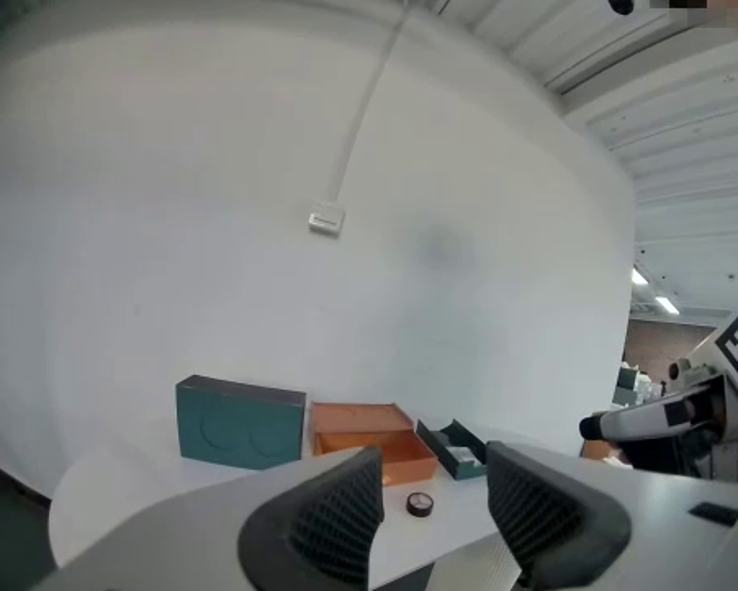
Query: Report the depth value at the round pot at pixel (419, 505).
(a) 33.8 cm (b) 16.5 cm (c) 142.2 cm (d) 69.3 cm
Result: (a) 33.8 cm
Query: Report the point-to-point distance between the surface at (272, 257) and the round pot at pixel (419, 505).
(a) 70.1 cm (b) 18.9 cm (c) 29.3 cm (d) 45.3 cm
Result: (a) 70.1 cm
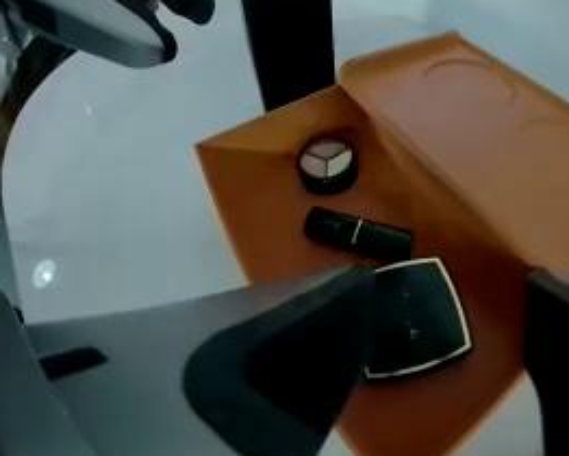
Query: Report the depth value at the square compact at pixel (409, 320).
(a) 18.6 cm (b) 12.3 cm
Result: (a) 18.6 cm
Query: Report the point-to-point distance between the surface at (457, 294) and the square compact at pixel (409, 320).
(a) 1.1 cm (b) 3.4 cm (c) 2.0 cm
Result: (b) 3.4 cm
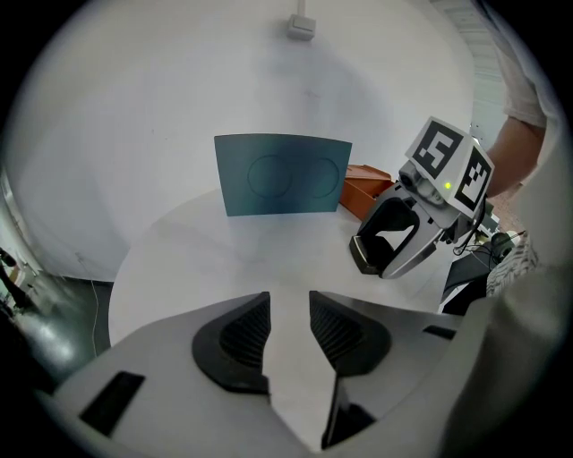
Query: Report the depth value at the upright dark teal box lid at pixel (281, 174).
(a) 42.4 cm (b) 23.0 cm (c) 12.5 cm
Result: (b) 23.0 cm
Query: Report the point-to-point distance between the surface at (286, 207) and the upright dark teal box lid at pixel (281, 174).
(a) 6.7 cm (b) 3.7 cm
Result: (a) 6.7 cm
